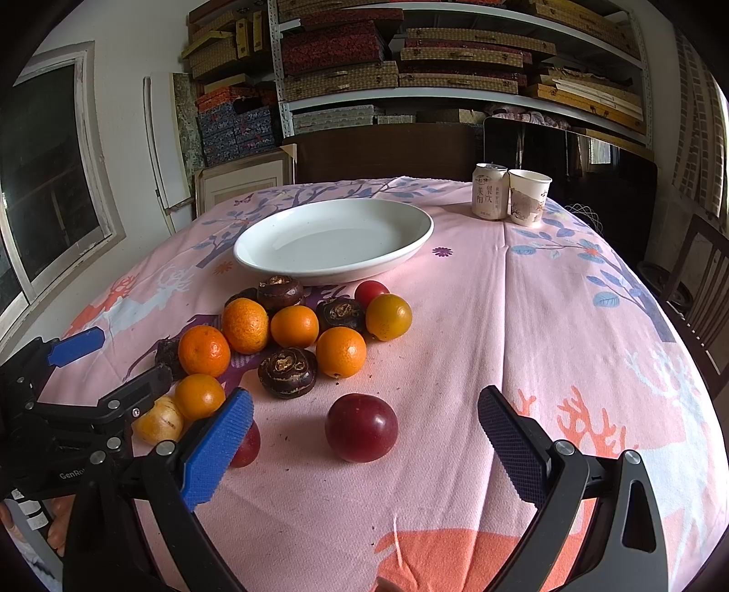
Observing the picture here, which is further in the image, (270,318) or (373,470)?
(270,318)

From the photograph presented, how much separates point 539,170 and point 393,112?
0.738m

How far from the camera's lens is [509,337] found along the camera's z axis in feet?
0.696

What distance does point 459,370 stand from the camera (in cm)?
19.3

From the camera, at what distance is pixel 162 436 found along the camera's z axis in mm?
139

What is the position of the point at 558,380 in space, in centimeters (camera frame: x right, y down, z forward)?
(14.3, 5.2, 16.9)

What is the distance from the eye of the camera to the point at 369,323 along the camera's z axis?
0.723ft

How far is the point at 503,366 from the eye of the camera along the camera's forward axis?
0.189m

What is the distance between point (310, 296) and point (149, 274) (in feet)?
1.071

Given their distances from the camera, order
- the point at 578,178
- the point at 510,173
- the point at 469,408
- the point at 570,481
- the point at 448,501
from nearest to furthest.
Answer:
the point at 570,481, the point at 448,501, the point at 469,408, the point at 510,173, the point at 578,178

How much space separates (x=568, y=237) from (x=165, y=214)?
5.585 ft

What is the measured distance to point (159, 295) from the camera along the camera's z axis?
32.5 cm

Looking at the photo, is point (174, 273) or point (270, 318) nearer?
point (270, 318)

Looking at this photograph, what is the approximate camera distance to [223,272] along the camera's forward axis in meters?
0.353

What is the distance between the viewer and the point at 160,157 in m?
1.031

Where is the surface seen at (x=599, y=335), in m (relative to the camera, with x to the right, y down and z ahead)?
(0.215, 0.024, 0.192)

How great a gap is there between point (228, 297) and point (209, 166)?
5.151ft

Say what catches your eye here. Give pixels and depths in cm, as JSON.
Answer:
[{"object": "drink can", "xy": [490, 192], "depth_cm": 39.2}, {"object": "paper cup", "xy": [528, 197], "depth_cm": 35.8}, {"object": "dark red plum", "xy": [361, 427], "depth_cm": 13.4}, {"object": "empty white plate", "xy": [335, 239], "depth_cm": 38.5}]
